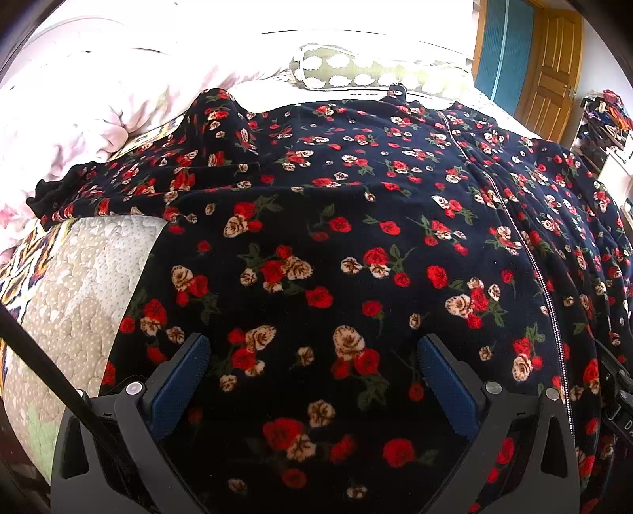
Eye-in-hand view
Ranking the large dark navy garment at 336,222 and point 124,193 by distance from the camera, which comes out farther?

point 124,193

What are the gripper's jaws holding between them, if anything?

The jaws are open and not gripping anything.

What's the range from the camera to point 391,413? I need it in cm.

8.8

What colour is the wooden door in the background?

The door is a golden brown.

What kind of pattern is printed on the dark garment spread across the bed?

Floral

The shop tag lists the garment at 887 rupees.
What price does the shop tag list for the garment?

887 rupees

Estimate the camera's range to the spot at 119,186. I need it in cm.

21.2

